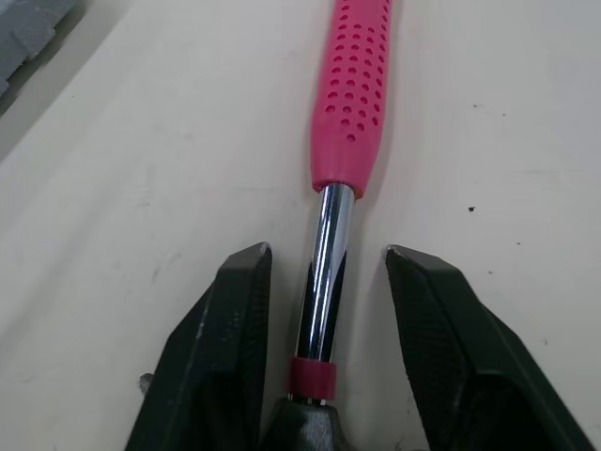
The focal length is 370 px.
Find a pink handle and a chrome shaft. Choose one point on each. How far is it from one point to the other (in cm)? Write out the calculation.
Pink handle: at (347, 121), depth ≈ 11.4 cm
Chrome shaft: at (326, 268), depth ≈ 10.1 cm
Difference in the image plane ≈ 4.5 cm
Depth difference = 11.4 − 10.1 = 1.3 cm
Total distance = √(difference in the image plane² + depth difference²) = √(4.5² + 1.3²) = 4.7 cm
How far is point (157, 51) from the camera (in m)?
0.13
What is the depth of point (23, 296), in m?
0.10
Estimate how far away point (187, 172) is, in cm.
11.5
